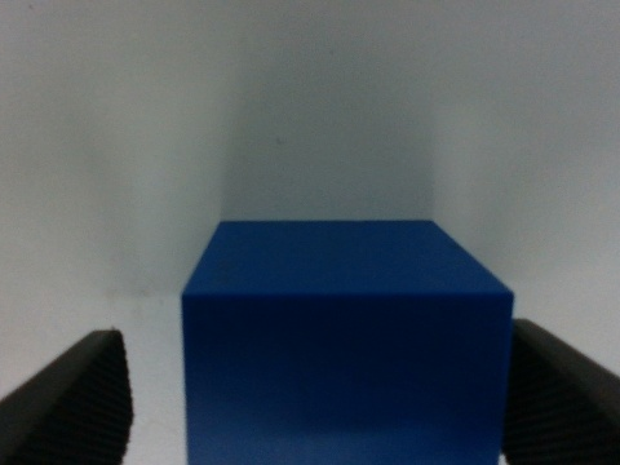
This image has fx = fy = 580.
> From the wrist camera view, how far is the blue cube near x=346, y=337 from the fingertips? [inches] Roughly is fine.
1 inch
